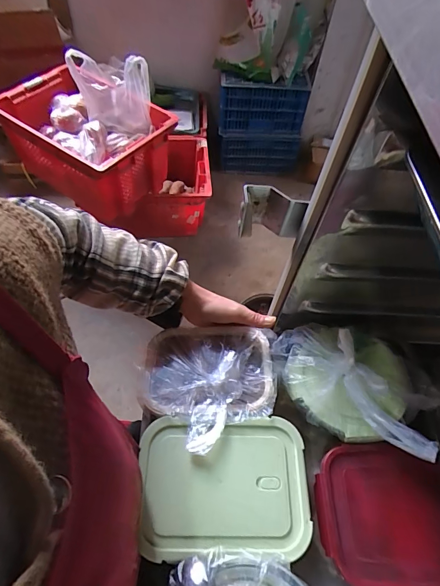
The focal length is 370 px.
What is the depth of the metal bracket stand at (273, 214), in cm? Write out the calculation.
Edges: (240, 207), (307, 207)
Real size: about 7.2 cm
Size in pixels = 307 - 240 = 67 px
Depth = focal length * real size / size in pixels = 370 * 7.2 / 67 = 39.8 cm
